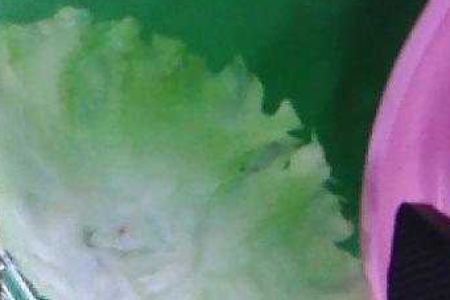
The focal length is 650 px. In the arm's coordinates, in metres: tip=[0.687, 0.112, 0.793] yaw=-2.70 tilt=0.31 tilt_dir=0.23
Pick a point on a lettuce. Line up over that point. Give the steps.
Lettuce: pixel (156, 229)
Going straight down, the gripper lands at: (204, 229)
Gap right in the picture: about -0.009 m
Gap up in the picture: about -0.001 m
Picture right, in the arm's axes = (cos(yaw), sin(yaw)) = (cos(-2.70), sin(-2.70)) = (-0.904, -0.427)
Picture up, in the arm's axes = (-sin(yaw), cos(yaw)) = (0.427, -0.904)
Move = gap right * picture right + gap up * picture up = -0.009 * (-0.904, -0.427) + (-0.001) * (0.427, -0.904) = (0.008, 0.005) m
New position = tip + move = (0.687, 0.112) + (0.008, 0.005) = (0.695, 0.117) m
Distance to move = sqrt(0.008^2 + 0.005^2) = 0.009 m
Already lined up (within 0.02 m)? 0.009 < 0.02, so yes
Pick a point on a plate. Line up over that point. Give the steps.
Plate: pixel (437, 124)
Going straight down, the gripper lands at: (204, 229)
Gap right in the picture: about 0.043 m
Gap up in the picture: about 0.017 m
Picture right, in the arm's axes = (cos(yaw), sin(yaw)) = (cos(-2.70), sin(-2.70)) = (-0.904, -0.427)
Picture up, in the arm's axes = (-sin(yaw), cos(yaw)) = (0.427, -0.904)
Move = gap right * picture right + gap up * picture up = 0.043 * (-0.904, -0.427) + 0.017 * (0.427, -0.904) = (-0.032, -0.034) m
New position = tip + move = (0.687, 0.112) + (-0.032, -0.034) = (0.655, 0.078) m
Distance to move = sqrt((-0.032)^2 + (-0.034)^2) = 0.047 m
Already lined up (within 0.02 m)? 0.047 >= 0.02, so no
